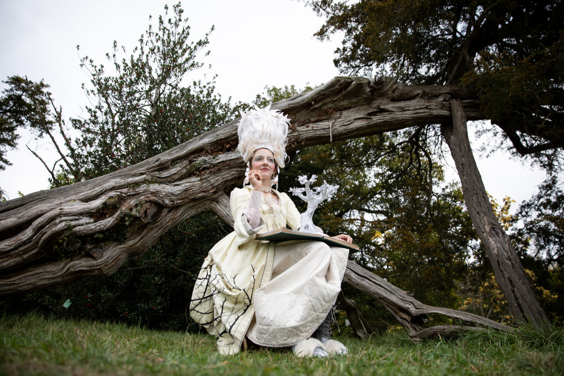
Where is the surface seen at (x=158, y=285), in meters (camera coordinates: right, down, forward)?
(-1.65, 1.30, 4.75)

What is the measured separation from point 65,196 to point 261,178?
233 centimetres

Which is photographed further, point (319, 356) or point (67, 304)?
point (67, 304)

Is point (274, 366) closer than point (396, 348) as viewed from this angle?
Yes

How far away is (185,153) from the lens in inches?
176

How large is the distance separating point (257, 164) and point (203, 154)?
1.55 metres

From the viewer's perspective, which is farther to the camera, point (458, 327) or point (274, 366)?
point (458, 327)

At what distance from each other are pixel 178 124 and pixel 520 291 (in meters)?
4.84

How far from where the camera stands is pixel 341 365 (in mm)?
1673

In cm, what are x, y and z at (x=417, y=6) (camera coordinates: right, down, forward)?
(170, -228, 447)

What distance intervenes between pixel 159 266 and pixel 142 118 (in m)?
2.28

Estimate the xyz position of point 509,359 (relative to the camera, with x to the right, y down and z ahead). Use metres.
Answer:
(1.36, 1.03, 2.12)

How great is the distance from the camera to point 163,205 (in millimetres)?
4157

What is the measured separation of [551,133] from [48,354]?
17.6ft

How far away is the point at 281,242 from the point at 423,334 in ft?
6.41

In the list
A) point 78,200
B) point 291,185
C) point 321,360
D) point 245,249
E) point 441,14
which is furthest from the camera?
point 291,185

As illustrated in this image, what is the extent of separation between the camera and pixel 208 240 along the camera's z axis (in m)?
5.31

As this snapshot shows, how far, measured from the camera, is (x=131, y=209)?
3.92 m

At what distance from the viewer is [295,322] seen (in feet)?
7.90

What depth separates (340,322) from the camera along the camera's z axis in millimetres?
6223

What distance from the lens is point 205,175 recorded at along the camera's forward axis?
4.45 meters

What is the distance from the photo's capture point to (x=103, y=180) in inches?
163

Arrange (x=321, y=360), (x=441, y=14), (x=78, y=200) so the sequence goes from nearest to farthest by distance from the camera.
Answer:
(x=321, y=360), (x=78, y=200), (x=441, y=14)
